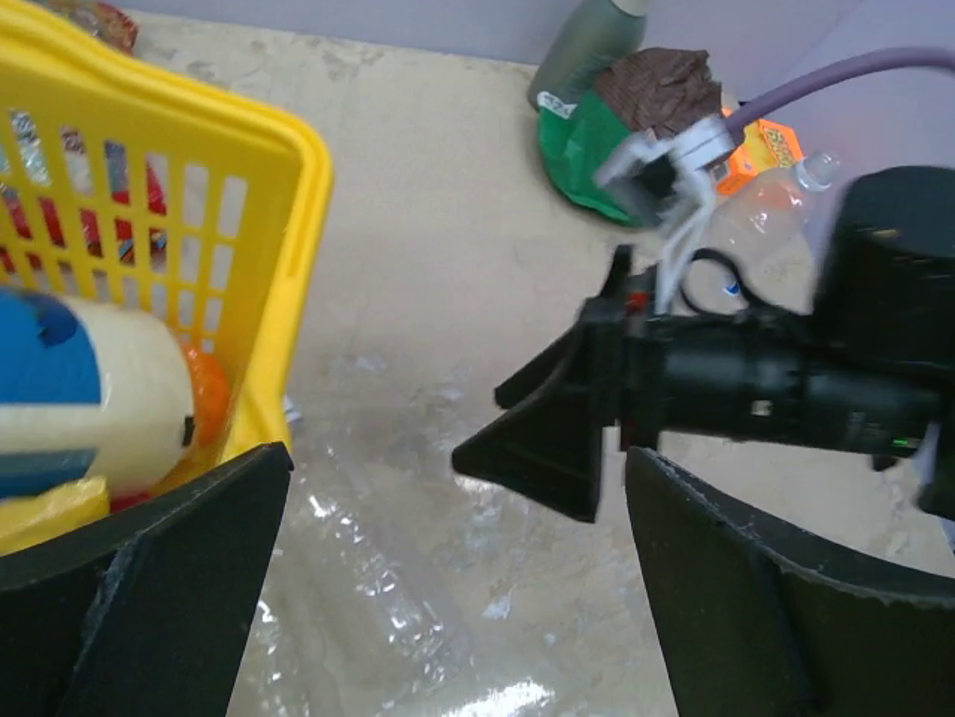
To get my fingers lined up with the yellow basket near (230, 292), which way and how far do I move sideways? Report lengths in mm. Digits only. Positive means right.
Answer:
-130
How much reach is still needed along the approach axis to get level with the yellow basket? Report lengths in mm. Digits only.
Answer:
159
